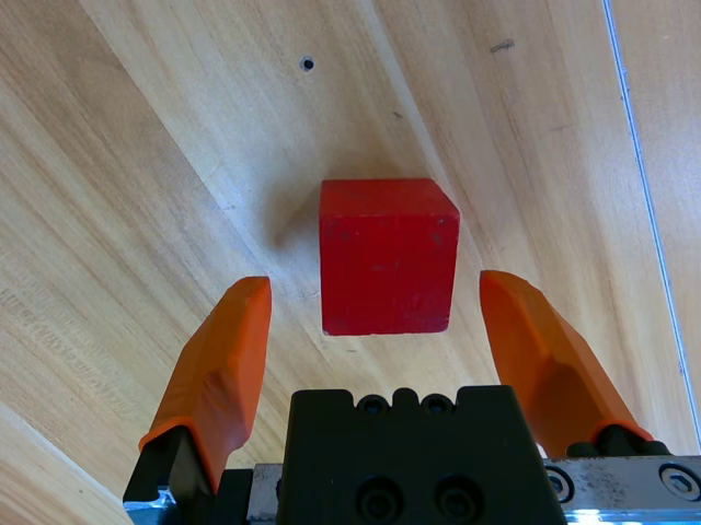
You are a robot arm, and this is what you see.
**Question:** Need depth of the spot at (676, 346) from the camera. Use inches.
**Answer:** Maybe 7.7 in.

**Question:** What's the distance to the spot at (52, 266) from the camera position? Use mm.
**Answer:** The camera is 165 mm from the spot at (52, 266).

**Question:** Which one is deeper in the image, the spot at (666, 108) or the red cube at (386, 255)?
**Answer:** The spot at (666, 108) is further.

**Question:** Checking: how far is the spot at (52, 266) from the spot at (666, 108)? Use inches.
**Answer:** I'd say 9.2 in.

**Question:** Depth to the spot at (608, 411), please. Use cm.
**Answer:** 8.6 cm or so.

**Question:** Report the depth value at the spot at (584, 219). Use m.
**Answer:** About 0.165 m.

